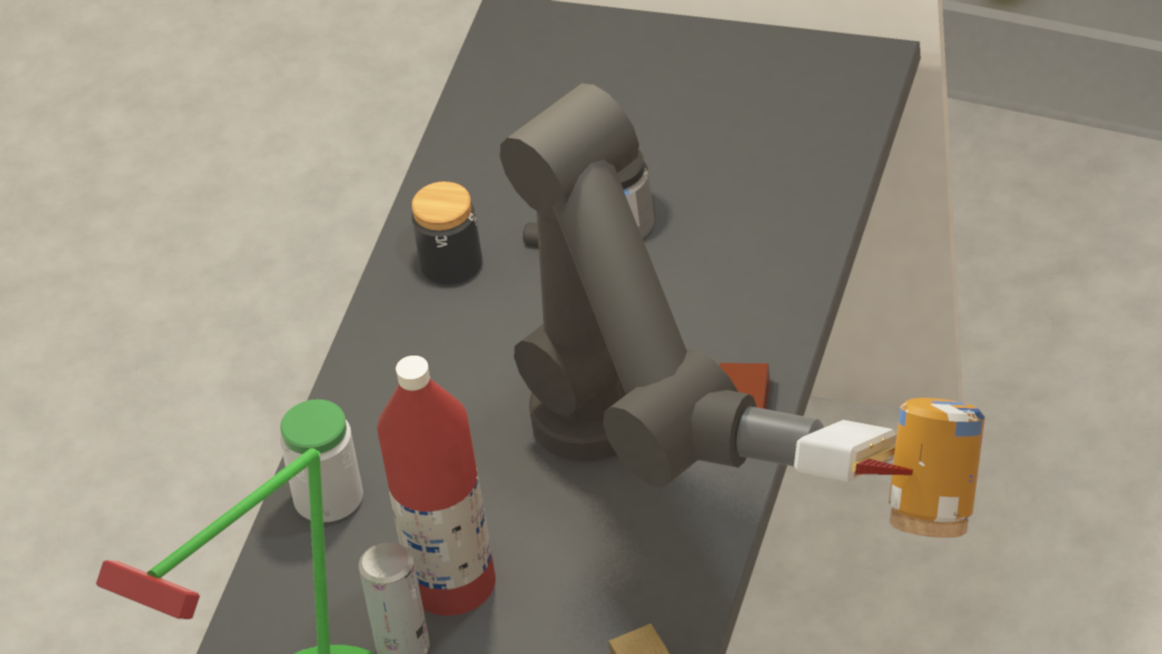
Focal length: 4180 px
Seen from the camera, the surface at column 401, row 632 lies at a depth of 4.07 m.
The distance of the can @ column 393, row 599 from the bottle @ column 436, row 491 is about 0.11 m.
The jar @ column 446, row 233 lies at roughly 4.42 m from the camera.
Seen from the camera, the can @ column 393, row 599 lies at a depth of 4.03 m.
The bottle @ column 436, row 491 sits 4.02 m from the camera.
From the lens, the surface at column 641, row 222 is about 4.47 m away.
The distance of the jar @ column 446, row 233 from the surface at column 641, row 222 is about 0.21 m.
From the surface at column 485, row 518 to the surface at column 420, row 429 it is 0.17 m.
